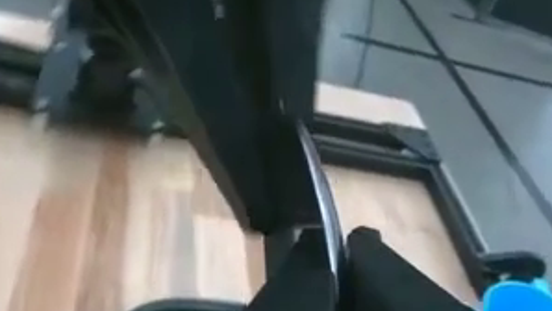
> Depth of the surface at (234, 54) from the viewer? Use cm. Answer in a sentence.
The camera sees the surface at (234, 54) at a depth of 11.9 centimetres.
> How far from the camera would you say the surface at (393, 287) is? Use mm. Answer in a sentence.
The surface at (393, 287) appears at a camera distance of 80 millimetres.
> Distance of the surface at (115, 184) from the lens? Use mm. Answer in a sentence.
The distance from the camera to the surface at (115, 184) is 519 millimetres.
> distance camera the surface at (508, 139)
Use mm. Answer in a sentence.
From the viewpoint of this photo, the surface at (508, 139) is 2850 millimetres away.
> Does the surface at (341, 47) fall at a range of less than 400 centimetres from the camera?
yes
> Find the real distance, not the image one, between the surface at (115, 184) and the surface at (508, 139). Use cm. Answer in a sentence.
The vector from the surface at (115, 184) to the surface at (508, 139) has a length of 264.3 centimetres.
